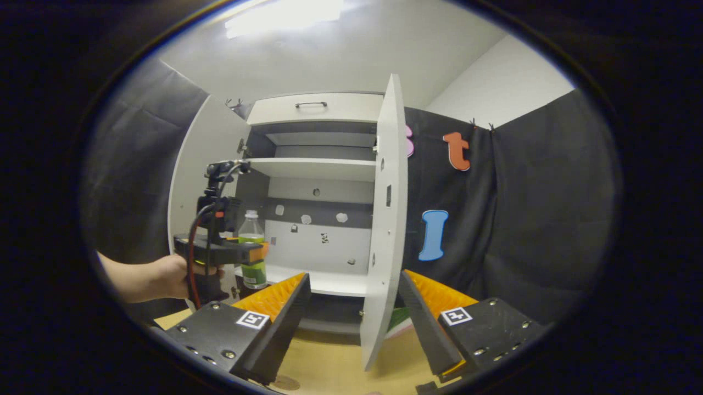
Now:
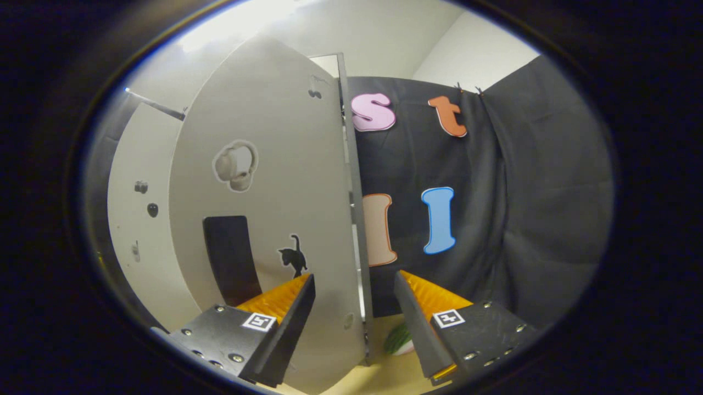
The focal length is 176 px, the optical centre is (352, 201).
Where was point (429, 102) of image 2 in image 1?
[444, 137]
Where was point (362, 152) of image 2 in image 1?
hidden
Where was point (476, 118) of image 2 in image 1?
[481, 154]
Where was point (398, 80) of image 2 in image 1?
[422, 113]
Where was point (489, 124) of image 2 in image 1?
[491, 161]
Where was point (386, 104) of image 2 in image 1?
[409, 136]
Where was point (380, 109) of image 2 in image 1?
[403, 140]
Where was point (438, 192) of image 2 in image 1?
[435, 214]
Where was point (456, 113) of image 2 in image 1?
[464, 149]
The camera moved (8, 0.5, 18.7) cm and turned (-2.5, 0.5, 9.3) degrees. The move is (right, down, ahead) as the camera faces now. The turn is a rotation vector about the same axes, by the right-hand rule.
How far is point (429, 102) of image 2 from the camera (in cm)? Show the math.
In image 1: (444, 137)
Lens distortion: too large to triangulate
Depth ~ 68.2 cm
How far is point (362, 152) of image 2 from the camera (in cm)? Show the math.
In image 1: hidden, so can't triangulate
Depth ~ 65.8 cm
